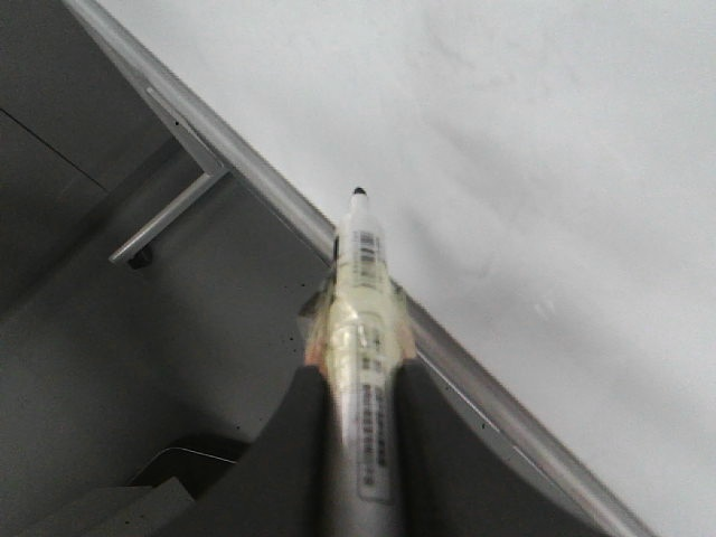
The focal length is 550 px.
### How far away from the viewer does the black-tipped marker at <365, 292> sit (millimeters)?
124

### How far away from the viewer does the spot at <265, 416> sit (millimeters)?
1116

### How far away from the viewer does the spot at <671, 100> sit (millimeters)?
156

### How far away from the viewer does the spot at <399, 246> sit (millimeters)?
257

